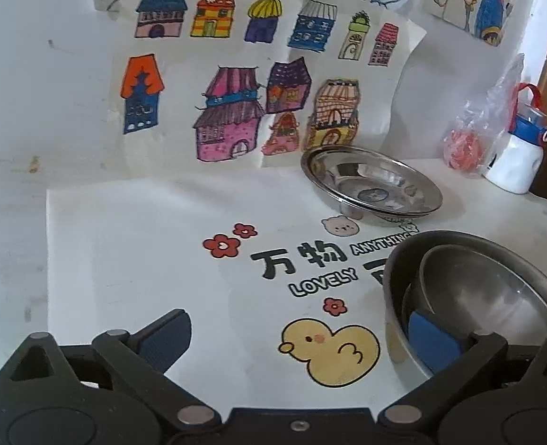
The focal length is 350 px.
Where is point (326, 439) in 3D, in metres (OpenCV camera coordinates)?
(0.009, 0.037, 0.052)

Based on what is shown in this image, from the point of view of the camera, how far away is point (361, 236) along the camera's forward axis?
35.4 cm

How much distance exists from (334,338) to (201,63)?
11.32 inches

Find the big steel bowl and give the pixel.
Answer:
[401, 280]

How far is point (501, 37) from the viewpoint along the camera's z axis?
501 mm

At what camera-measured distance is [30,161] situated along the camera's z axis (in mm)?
299

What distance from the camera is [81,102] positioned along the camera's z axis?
11.64 inches

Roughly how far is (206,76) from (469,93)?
1.601ft

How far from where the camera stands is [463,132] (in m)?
0.528

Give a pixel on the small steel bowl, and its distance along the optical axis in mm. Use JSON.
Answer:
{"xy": [481, 295], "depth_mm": 213}

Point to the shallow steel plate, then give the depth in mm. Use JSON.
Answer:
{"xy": [372, 185], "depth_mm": 432}

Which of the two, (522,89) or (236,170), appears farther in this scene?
(522,89)

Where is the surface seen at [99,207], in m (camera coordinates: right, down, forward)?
(-0.171, -0.015, 0.316)

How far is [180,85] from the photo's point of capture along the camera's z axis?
13.28 inches

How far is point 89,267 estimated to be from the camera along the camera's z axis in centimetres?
25.6

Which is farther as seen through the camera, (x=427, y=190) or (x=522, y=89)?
(x=522, y=89)

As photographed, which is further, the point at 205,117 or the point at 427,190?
the point at 427,190

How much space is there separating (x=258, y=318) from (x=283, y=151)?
0.822 ft

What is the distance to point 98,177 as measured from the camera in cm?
34.8

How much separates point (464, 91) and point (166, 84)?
1.671ft
